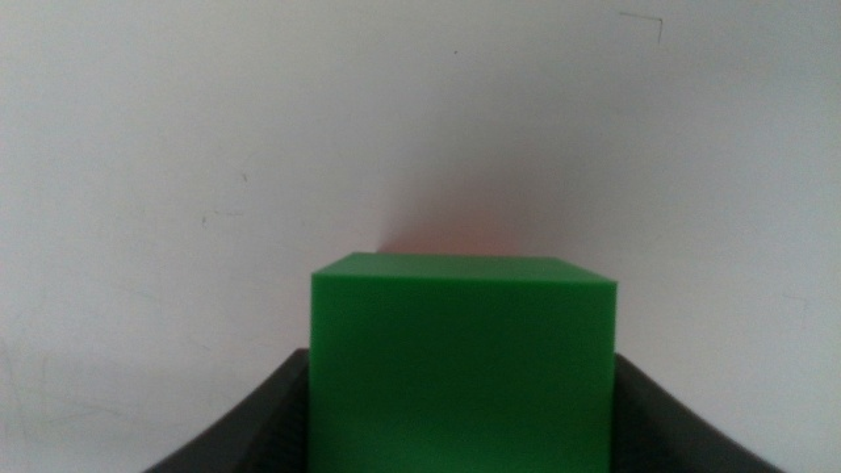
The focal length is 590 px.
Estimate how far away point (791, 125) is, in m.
0.19
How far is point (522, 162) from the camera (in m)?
0.19
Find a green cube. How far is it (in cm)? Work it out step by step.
Pixel: (463, 340)
Edges: (310, 362), (613, 369)
Size in the image = sqrt((613 - 310)**2 + (369 - 362)**2) = 303 px
Real size ~ 5.3 cm
Depth = focal length * real size / size in the image = 590 * 5.3 / 303 = 10.3 cm
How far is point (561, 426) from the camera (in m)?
0.10
